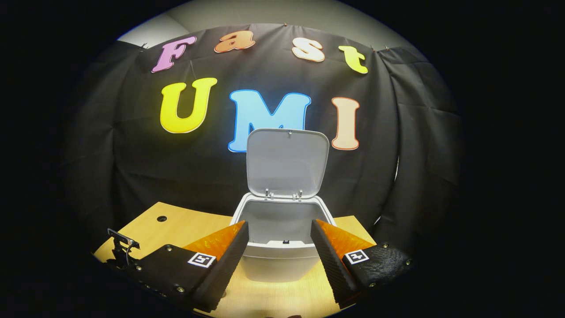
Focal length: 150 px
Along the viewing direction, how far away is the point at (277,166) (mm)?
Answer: It's about 349 millimeters away.
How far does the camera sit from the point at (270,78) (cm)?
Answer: That's 53.6 centimeters.
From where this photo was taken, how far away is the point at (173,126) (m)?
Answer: 0.486 meters from the camera.
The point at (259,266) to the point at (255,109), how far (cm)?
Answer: roughly 61.0 centimeters
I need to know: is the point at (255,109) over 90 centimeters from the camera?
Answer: no
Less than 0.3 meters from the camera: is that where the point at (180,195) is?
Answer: no
